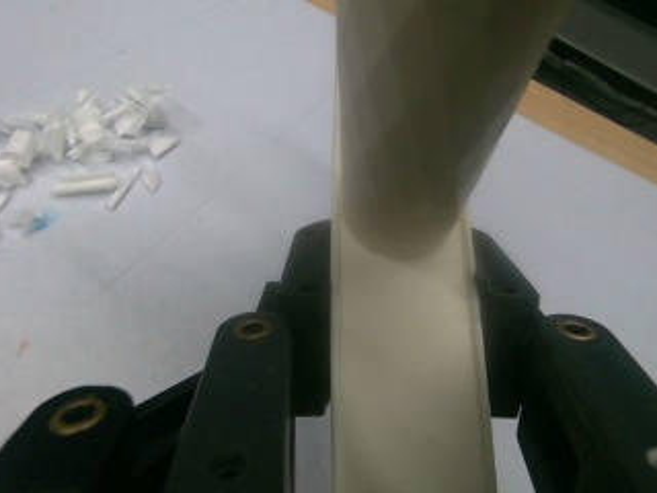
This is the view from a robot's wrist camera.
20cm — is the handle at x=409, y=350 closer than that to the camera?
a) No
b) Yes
b

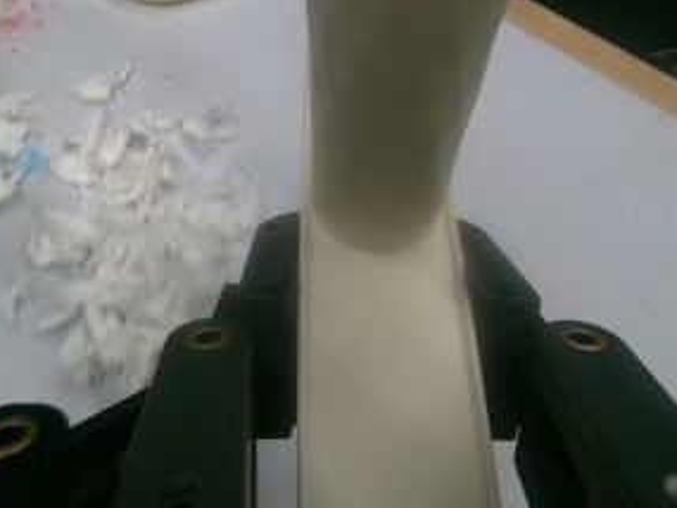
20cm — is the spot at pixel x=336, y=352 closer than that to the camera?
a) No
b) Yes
b

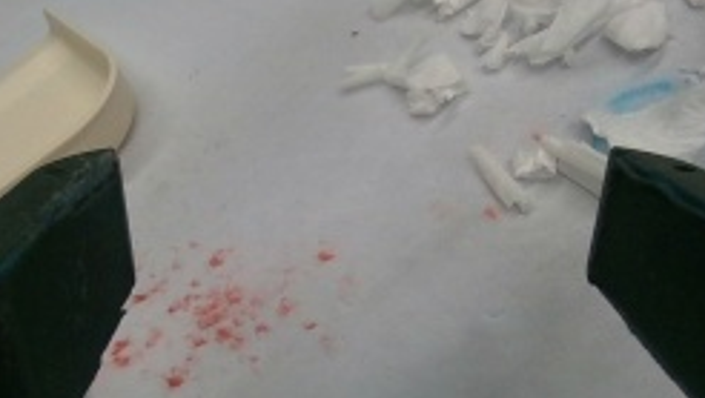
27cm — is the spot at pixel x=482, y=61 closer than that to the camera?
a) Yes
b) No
a

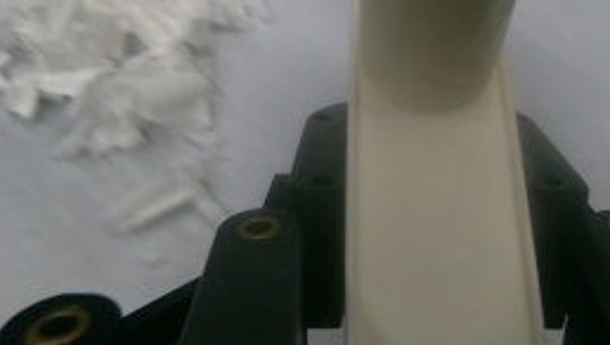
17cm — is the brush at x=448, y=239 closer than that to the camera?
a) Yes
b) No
a

